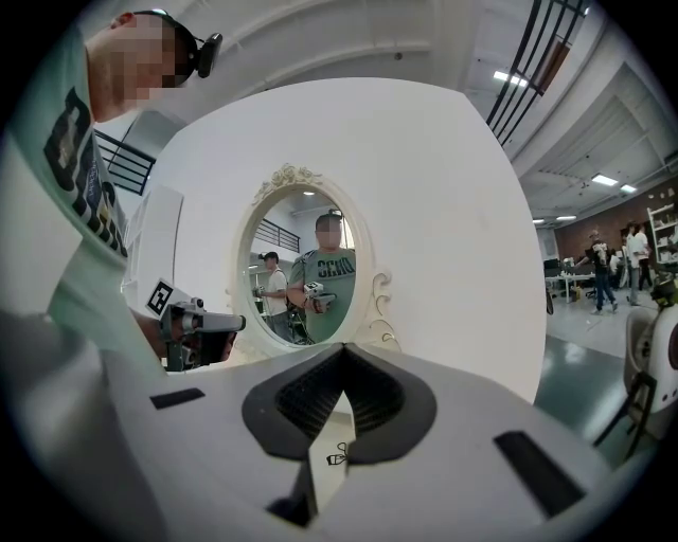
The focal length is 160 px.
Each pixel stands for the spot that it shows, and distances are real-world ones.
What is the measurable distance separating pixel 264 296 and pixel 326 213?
395 mm

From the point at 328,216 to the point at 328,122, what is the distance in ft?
1.462

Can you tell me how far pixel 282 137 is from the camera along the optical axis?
0.594 m

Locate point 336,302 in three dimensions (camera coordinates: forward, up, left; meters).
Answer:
(0.503, -0.109, 0.015)

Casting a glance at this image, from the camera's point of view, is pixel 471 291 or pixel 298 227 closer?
pixel 471 291

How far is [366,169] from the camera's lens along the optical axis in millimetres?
486

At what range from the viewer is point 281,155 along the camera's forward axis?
57.9 centimetres

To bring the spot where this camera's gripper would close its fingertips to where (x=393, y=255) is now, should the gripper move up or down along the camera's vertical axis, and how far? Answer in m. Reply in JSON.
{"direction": "up", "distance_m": 0.089}

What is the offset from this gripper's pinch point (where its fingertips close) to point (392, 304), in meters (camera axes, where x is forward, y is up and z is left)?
(0.324, -0.048, -0.151)

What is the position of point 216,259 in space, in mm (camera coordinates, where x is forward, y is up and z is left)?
(632, 39, 575)

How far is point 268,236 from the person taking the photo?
605 millimetres

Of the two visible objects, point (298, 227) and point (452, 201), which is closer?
point (452, 201)

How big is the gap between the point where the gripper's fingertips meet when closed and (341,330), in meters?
0.373

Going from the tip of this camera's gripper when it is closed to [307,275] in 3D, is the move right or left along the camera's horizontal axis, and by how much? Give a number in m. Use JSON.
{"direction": "left", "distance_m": 0.108}

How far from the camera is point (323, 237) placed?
1.772ft

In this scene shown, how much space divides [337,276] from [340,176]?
34.2cm

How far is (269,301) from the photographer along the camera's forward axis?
573 mm

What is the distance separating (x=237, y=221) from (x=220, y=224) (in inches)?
5.08

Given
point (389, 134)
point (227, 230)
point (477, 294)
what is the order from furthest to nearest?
point (227, 230) > point (389, 134) > point (477, 294)

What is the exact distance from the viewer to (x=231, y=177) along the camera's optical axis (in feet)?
2.166

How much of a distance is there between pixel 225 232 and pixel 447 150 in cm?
97.4

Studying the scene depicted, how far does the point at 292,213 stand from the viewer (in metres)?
0.587

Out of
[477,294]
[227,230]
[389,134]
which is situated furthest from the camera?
[227,230]

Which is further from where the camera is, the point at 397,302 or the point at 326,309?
the point at 326,309

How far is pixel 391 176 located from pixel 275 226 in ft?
1.518

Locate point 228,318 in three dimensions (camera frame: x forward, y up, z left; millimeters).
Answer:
(225, -82, 185)

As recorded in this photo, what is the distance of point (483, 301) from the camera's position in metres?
0.375
